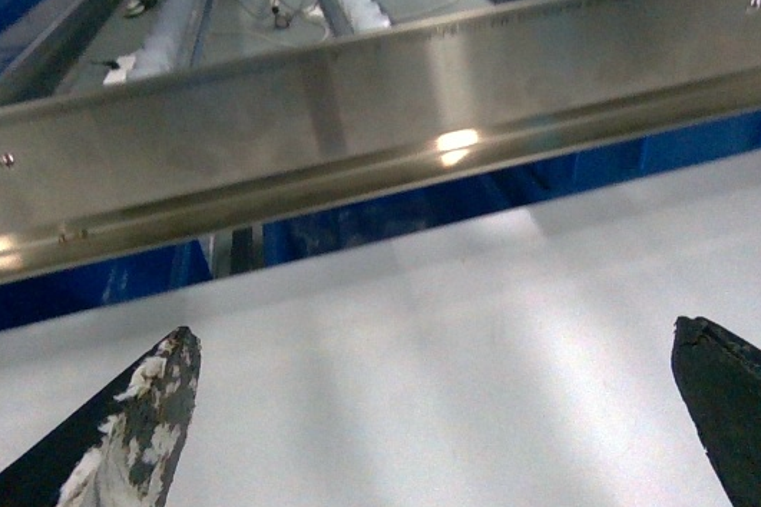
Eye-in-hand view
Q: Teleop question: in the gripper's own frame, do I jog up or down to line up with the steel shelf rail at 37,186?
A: It's down.
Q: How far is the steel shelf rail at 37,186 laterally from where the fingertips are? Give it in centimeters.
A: From here, 18.4 cm left.
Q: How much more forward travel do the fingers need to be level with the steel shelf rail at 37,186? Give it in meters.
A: 0.182 m in the pointing direction.
